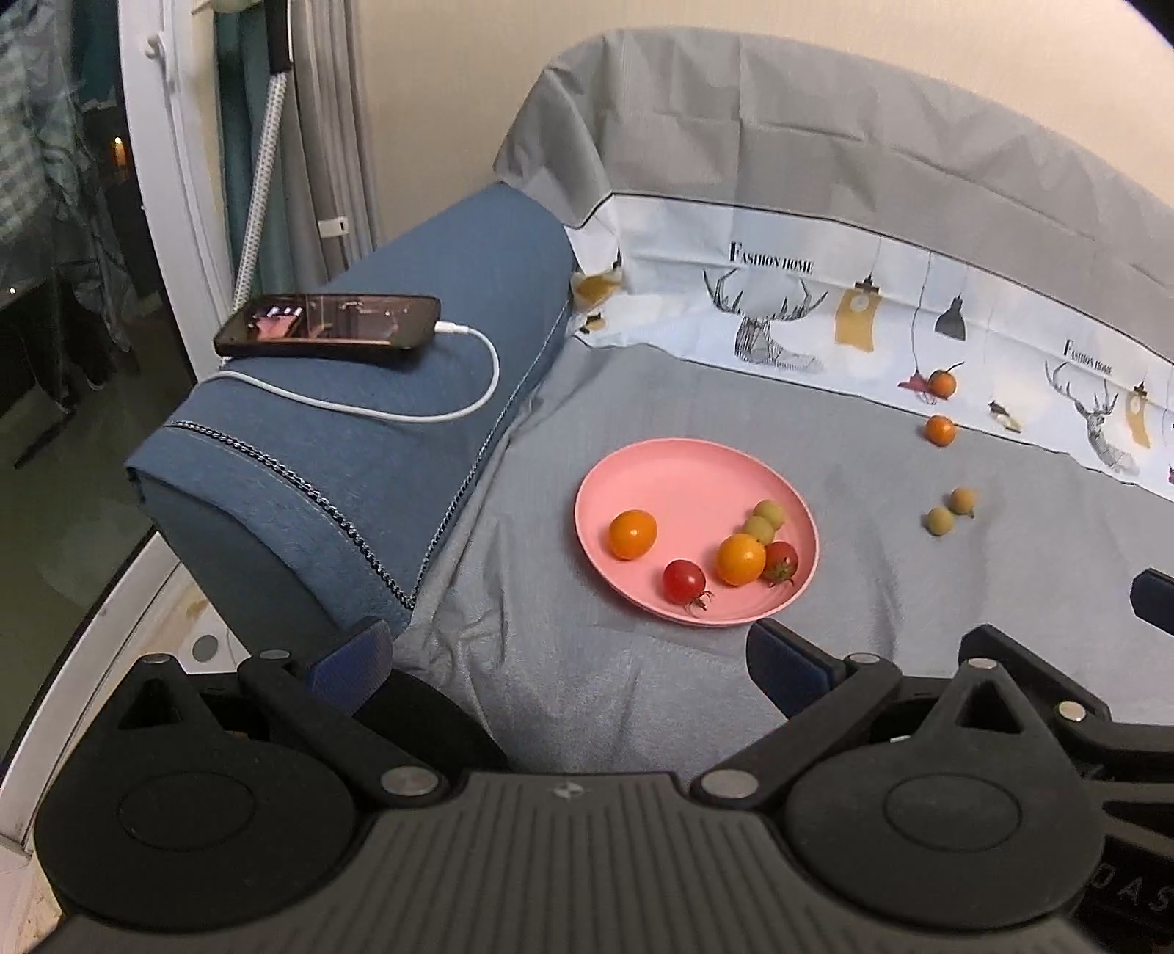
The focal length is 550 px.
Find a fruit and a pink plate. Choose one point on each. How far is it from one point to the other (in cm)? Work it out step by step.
Fruit: at (633, 531), depth ~ 40.3 cm
Pink plate: at (698, 488), depth ~ 47.2 cm
Difference across the image ~ 7.3 cm
Depth difference = 47.2 - 40.3 = 6.9 cm
Straight-line distance = sqrt(difference across the image**2 + depth difference**2) = sqrt(7.3**2 + 6.9**2) = 10.0 cm
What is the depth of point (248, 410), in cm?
28.1
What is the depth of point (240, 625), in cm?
32.8
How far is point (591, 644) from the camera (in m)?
0.36
